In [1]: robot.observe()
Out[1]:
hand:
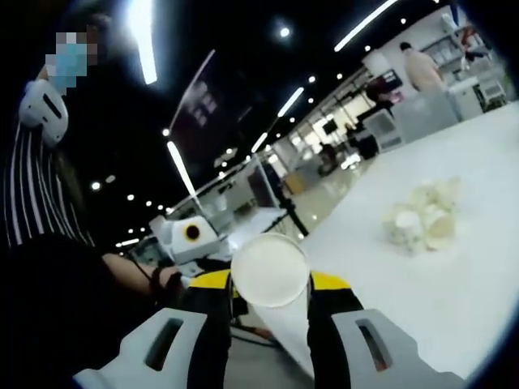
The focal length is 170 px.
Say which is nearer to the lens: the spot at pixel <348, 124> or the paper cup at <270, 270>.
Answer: the paper cup at <270, 270>
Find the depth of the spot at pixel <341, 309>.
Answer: 0.06 metres
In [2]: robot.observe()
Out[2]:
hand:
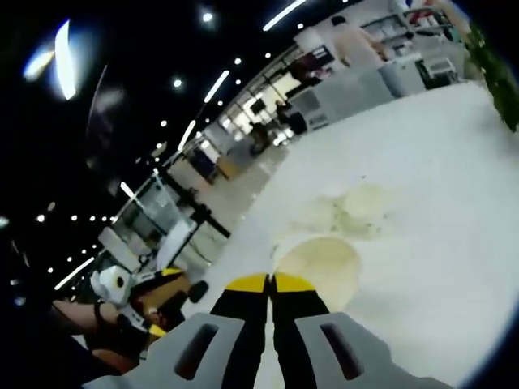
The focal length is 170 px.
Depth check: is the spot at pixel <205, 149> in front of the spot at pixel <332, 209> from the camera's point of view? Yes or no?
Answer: no
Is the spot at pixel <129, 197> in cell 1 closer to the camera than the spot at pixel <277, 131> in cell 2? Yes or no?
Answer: yes
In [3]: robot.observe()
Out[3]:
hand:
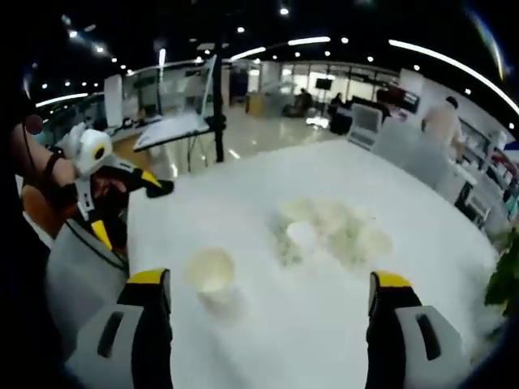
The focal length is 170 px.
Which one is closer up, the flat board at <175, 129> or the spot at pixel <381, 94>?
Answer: the flat board at <175, 129>
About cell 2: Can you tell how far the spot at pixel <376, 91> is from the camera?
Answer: 0.65 metres
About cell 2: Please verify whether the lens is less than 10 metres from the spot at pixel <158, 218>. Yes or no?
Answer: yes
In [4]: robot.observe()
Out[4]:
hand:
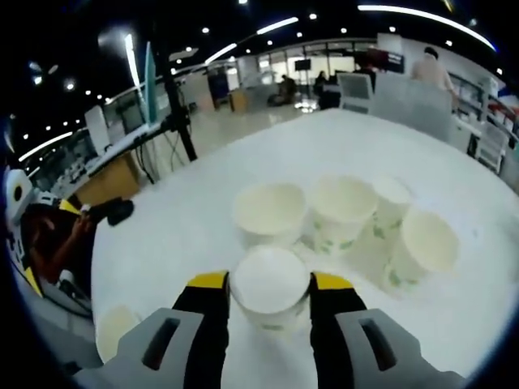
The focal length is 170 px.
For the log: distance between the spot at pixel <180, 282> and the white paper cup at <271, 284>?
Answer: 0.17 metres
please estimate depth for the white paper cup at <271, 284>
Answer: 0.09 metres
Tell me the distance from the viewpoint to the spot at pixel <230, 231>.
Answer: 0.25 metres
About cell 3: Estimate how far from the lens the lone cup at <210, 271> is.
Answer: 0.20 metres
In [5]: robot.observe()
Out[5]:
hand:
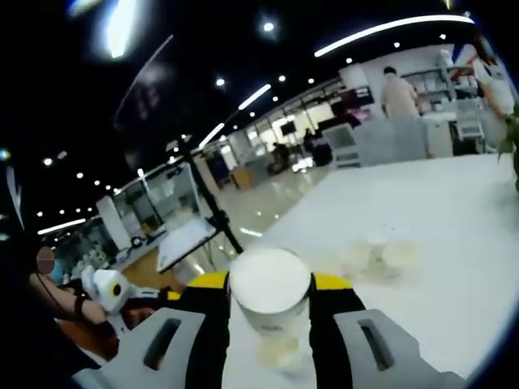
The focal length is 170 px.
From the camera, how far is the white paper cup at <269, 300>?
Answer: 0.09 metres
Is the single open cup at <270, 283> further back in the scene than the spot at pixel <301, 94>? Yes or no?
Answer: no
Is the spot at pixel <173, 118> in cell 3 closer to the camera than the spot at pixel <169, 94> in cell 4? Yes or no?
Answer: no
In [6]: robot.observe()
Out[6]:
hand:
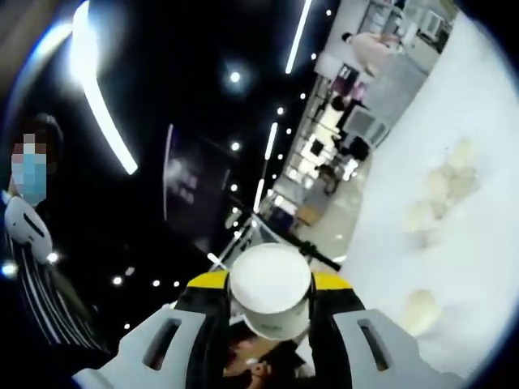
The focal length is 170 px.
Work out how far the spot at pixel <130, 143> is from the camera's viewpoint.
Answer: 1.76 metres
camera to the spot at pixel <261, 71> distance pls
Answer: 2.97 metres
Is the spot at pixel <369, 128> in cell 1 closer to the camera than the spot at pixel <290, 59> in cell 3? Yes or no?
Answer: yes
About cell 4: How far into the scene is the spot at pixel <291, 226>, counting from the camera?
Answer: 0.14 metres
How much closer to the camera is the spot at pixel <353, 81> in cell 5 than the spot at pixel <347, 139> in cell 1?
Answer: 1.20 metres
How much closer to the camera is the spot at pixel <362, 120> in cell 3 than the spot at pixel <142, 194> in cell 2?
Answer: 3.06 metres
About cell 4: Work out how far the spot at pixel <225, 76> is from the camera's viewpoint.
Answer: 4.60 metres
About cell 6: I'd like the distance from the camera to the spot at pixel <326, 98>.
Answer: 4.75 metres
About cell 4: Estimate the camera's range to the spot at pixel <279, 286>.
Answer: 0.09 metres
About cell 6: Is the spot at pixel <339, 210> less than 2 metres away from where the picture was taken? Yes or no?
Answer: no
